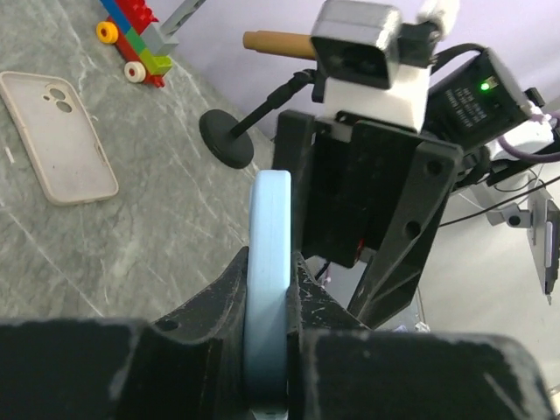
> Depth difference? the surface at (197, 22) vs. the surface at (388, 297). I need it in mm.
Compared with the surface at (388, 297), the surface at (197, 22) is farther from the lens by 425 millimetres.
> Please report the distance between the lens and the surface at (90, 229). I need it in mm.
The range from the camera to the surface at (90, 229) is 387 millimetres.
> Guess how far the surface at (420, 305) is from the lens. I need it in mm.
The surface at (420, 305) is at a depth of 977 millimetres.
